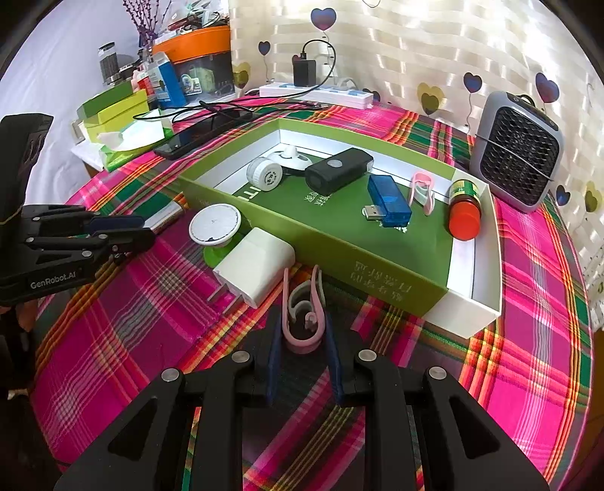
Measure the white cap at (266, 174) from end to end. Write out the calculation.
Physical size ≈ 3.1 cm
Opposite edges: (248, 165), (280, 182)
Size in pixels = √((280 − 248)² + (182 − 165)²) = 36 px
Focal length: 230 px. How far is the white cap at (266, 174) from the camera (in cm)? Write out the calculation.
Distance from the camera = focal length × physical size / size in pixels = 230 × 3.1 / 36 = 19.8 cm
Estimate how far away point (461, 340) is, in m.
0.11
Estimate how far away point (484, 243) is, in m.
0.14
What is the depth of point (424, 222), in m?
0.17
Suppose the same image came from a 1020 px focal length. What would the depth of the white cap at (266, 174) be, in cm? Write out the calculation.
Distance from the camera = focal length × physical size / size in pixels = 1020 × 3.1 / 36 = 87.8 cm
